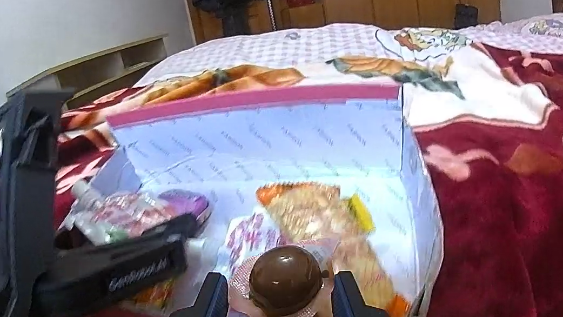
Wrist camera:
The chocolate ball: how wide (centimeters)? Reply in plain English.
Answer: Side to side, the width of the chocolate ball is about 2.8 centimetres.
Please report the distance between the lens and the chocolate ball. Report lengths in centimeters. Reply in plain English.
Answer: The chocolate ball sits 11.2 centimetres from the camera.
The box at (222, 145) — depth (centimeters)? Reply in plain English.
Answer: The box at (222, 145) lies at roughly 29.4 centimetres from the camera.
